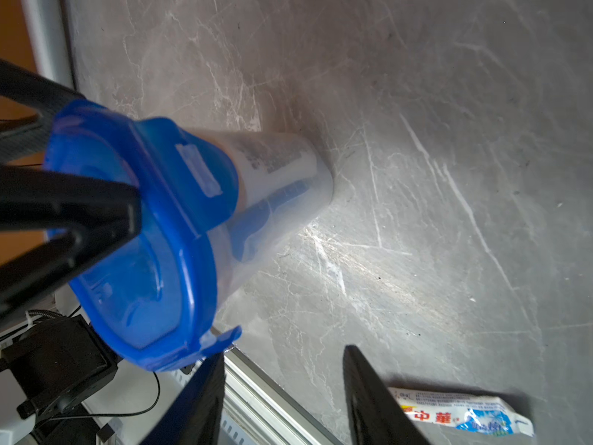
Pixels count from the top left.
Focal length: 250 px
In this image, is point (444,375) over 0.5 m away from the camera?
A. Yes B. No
B.
